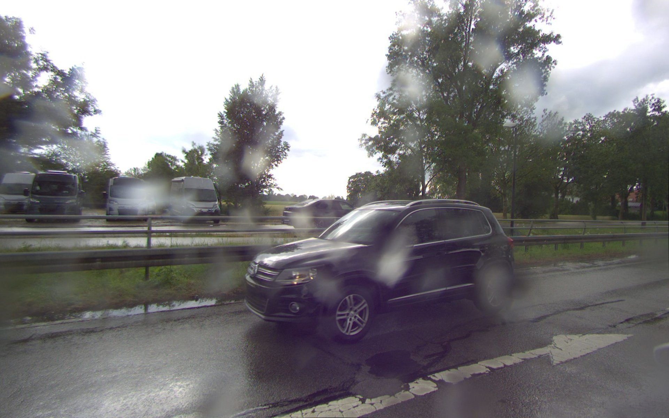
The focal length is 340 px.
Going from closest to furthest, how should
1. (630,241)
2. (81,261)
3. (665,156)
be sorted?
(81,261) → (630,241) → (665,156)

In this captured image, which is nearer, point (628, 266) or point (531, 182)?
point (628, 266)

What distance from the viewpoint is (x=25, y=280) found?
6286 millimetres

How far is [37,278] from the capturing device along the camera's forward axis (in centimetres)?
601

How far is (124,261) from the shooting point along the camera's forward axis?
5.75 m

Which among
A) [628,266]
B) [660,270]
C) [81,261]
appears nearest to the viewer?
[81,261]

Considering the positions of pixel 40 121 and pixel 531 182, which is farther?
pixel 531 182

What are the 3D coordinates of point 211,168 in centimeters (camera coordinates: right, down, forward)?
(-1340, -440, 3665)

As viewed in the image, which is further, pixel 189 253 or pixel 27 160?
pixel 27 160

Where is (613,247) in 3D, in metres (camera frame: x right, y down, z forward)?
(11.56, 1.43, 14.33)

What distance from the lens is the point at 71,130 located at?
57.6 ft

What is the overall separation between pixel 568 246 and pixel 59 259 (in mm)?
16017

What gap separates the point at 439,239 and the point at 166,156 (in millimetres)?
32082

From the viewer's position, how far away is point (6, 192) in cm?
2254

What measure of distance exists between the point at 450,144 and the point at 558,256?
70.5ft

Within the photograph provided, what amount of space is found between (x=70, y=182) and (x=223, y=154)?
13.5 meters

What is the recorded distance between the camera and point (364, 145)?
31.3 meters

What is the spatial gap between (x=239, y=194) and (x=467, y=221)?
108 ft

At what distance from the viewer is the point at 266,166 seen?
33421 millimetres

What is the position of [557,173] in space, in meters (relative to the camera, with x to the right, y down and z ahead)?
(28.24, -4.68, 43.94)

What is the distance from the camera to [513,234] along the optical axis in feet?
18.6

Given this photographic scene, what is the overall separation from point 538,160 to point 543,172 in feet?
9.37

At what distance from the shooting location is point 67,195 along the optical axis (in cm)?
1734
